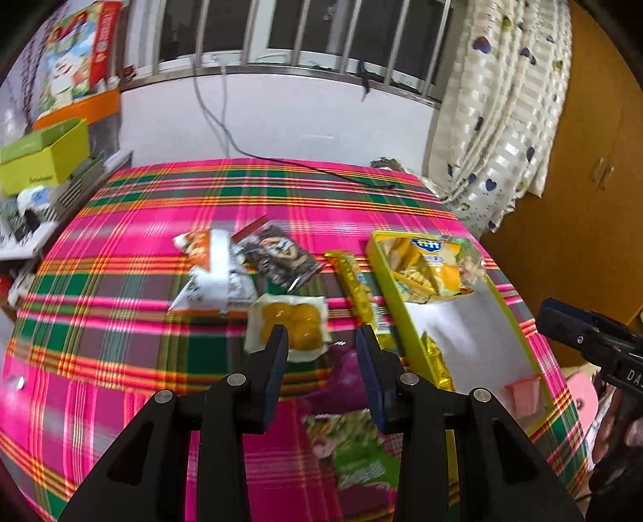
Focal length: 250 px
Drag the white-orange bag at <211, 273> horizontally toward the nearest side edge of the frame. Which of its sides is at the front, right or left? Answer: Left.
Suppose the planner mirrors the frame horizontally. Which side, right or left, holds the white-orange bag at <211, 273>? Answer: Right.
